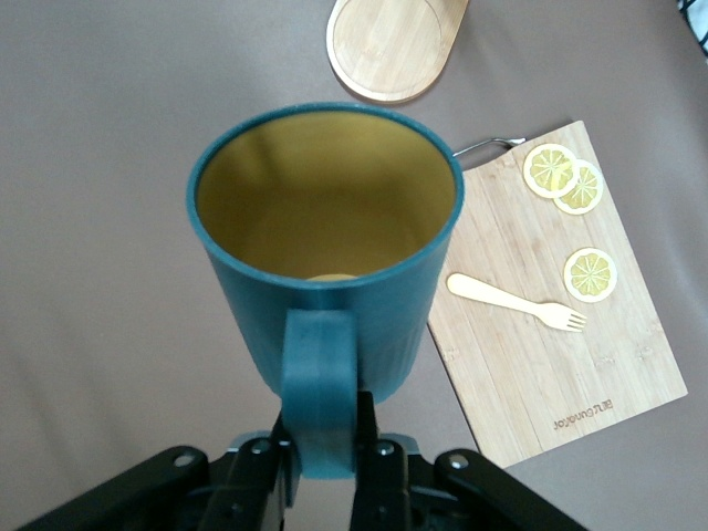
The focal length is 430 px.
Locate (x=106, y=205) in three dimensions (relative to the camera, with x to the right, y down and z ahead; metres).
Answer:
(-0.286, -0.074, 0.486)

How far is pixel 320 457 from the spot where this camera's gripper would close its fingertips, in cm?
4.0

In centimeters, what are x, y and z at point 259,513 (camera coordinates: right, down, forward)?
(-2.0, 4.9, 8.5)

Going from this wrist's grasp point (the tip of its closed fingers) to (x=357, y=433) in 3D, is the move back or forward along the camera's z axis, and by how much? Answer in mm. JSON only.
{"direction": "back", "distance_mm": 35}

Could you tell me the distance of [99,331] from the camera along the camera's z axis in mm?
490

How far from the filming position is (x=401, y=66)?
47.1cm

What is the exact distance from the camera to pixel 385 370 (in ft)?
0.47

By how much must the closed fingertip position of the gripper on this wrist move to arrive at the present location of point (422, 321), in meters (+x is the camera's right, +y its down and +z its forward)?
(0.031, -0.046, -0.025)

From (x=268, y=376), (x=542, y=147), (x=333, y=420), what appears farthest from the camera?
(x=542, y=147)

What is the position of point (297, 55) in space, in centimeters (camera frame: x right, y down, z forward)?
(-6.8, -24.2, 48.1)

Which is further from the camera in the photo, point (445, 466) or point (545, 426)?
point (545, 426)

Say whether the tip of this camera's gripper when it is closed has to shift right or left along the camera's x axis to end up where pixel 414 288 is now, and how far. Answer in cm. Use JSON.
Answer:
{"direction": "right", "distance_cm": 2.5}

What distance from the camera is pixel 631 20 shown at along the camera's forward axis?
1.574ft

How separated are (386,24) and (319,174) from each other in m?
0.39

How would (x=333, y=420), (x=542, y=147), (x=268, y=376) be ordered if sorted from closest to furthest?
1. (x=333, y=420)
2. (x=268, y=376)
3. (x=542, y=147)

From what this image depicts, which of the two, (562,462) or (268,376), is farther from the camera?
(562,462)

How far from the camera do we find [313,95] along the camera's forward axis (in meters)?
0.48

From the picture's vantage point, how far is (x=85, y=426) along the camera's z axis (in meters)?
0.49

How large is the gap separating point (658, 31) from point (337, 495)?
0.64 meters

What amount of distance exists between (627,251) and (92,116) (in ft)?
2.04

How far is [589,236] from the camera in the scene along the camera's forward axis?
0.47 metres

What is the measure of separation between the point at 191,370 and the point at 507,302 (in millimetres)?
363

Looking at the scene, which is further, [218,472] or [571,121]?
[571,121]

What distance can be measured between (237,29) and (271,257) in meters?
0.42

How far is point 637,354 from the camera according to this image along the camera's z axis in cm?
47.5

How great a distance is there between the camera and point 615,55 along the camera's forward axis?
48.0cm
